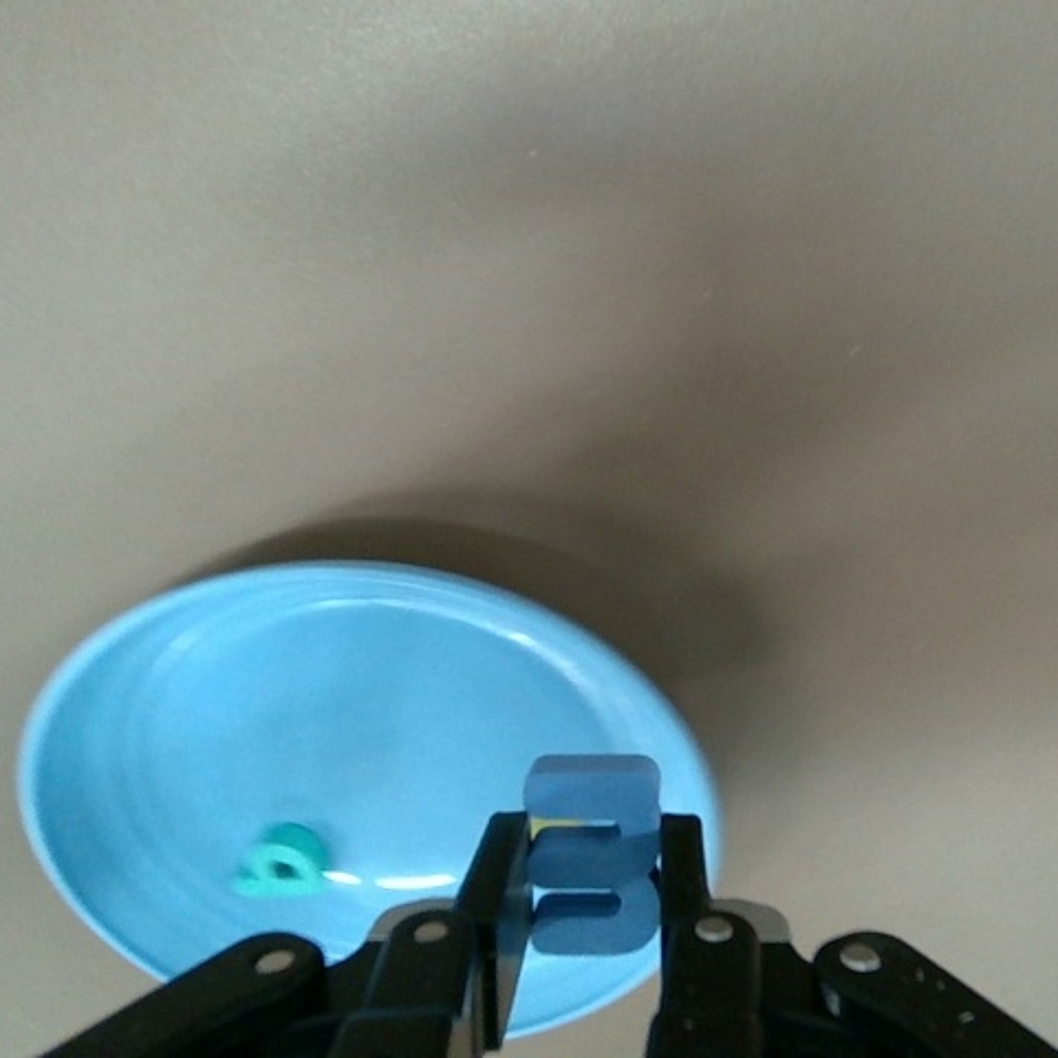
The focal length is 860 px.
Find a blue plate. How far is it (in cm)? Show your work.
Pixel: (362, 704)
Opposite edges: (27, 824), (650, 684)
Size in the image = √((650 − 27)² + (824 − 684)²) = 639 px
Actual size ≈ 18.0 cm
Depth = focal length × actual size ÷ size in the image = 860 × 18.0 ÷ 639 = 24.2 cm
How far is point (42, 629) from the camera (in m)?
0.240
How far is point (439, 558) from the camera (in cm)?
23.4
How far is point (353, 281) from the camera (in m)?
0.198
